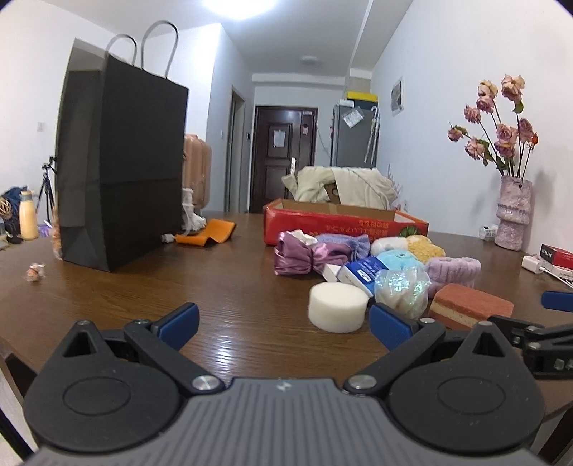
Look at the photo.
For the spot at <379, 165> and the spot at <345, 344>, how much farther from the camera is the first?
(A) 4.6 ft
(B) 8.9 ft
B
How far does the camera sit from the spot at <394, 76>?
(A) 1.6 ft
(B) 3.5 ft
(C) 0.8 ft
(D) 7.3 ft
D
I want to know how far the spot at <86, 124> is from the camera.
(A) 0.9 ft
(B) 0.4 ft
(C) 1.4 ft
(D) 0.6 ft
A
distance from the spot at <379, 165> to the spot at <394, 76>?
(A) 5.2 ft
(B) 3.6 ft
B
Which is further into the scene, the spot at <383, 164> or the spot at <424, 189>?
(A) the spot at <424, 189>
(B) the spot at <383, 164>
B
What distance is the spot at <418, 228> from the camera at?
(A) 1.6 ft
(B) 14.2 ft
(C) 6.9 ft
(D) 3.3 ft
A
Between the spot at <418, 228> and the spot at <86, 124>, how far is it?
(A) 3.8 ft
(B) 2.0 ft
(C) 1.1 ft
B
